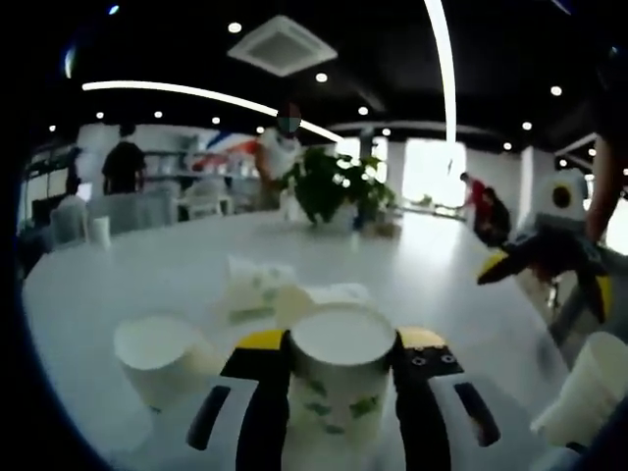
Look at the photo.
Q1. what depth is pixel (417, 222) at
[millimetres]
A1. 1224 millimetres

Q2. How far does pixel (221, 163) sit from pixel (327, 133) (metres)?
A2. 2.902 metres

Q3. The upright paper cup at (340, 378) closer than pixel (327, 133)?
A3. yes

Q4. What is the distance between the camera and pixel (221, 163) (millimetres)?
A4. 4309 millimetres

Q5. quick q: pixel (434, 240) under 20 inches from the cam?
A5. no

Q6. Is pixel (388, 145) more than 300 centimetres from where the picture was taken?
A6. yes

